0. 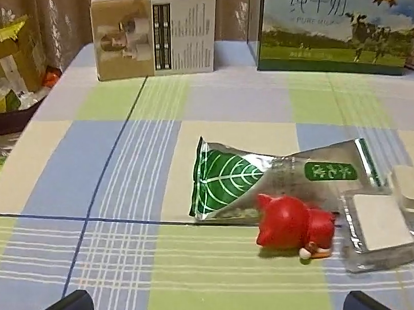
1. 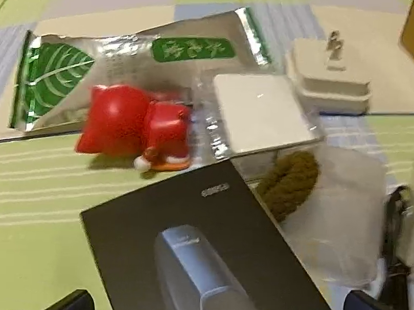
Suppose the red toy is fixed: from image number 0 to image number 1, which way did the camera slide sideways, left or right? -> right
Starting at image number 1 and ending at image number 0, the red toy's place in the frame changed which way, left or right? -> right
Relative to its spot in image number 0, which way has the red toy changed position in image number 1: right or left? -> left
